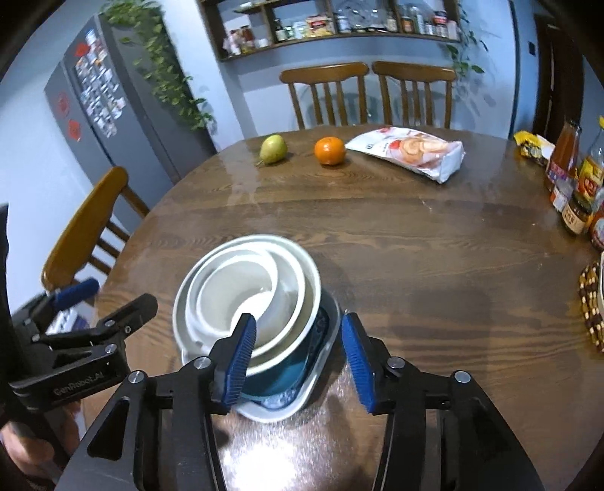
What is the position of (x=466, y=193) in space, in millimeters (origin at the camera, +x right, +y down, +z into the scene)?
(283, -110, 310)

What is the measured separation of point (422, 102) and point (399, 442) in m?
1.374

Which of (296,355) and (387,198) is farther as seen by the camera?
(387,198)

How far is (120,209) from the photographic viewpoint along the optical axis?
127.3 cm

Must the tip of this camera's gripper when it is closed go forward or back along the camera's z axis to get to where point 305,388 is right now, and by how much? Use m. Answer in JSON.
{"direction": "forward", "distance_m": 0.052}

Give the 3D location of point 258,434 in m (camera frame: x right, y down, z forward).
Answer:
(-0.039, 0.168, 0.174)

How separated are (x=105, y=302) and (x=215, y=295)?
32.7 cm

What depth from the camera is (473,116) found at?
93.2cm

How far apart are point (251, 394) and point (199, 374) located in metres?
0.139

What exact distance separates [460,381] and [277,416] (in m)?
0.158

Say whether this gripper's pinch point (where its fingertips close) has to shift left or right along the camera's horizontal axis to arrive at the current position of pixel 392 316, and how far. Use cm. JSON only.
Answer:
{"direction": "right", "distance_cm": 9.5}

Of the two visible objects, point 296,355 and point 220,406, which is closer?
point 220,406

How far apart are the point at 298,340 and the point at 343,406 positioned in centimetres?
8.9

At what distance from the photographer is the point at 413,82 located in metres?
0.819

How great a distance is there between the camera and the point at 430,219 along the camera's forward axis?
0.293 m

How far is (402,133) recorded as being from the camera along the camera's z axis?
414mm

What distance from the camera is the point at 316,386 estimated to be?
0.197 m

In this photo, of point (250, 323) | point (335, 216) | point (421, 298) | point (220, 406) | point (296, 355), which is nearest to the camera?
point (220, 406)

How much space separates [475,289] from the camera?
0.215m

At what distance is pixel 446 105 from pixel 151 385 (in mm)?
1374

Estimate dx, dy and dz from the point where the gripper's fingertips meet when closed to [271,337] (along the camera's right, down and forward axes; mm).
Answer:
(-23, 23, 40)

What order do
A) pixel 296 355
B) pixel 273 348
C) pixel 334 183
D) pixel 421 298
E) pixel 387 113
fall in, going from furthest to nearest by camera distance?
pixel 387 113 > pixel 334 183 > pixel 421 298 > pixel 296 355 > pixel 273 348

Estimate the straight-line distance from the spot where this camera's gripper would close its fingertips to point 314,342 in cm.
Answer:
8.4

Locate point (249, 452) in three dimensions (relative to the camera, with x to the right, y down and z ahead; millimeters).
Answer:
(-48, 186, 162)

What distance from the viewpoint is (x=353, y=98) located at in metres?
1.060

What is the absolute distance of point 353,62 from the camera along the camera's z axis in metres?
0.800

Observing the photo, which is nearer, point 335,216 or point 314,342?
point 314,342
